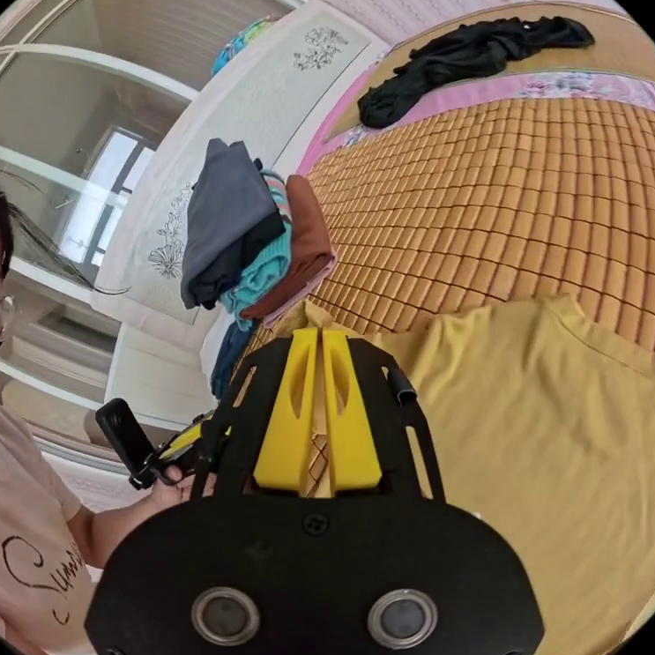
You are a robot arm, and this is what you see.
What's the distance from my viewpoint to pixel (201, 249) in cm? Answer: It's 43.0 cm away.
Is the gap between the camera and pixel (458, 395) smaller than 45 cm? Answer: Yes.
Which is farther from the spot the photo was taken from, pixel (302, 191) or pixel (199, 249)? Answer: Pixel (302, 191), by depth.
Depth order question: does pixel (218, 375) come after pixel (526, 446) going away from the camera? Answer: Yes.
